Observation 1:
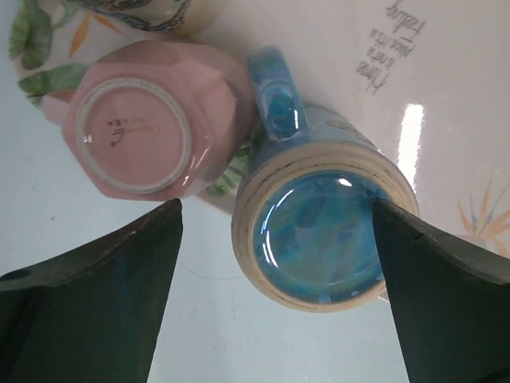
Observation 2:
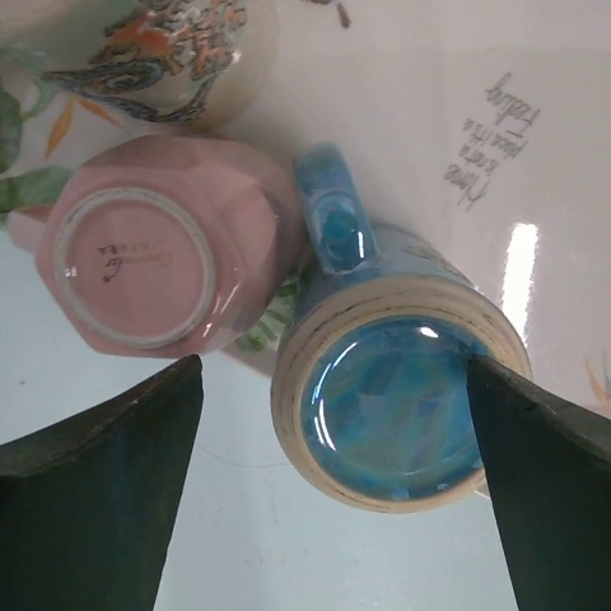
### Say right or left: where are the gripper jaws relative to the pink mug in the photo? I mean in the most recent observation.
right

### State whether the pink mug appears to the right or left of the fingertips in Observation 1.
left

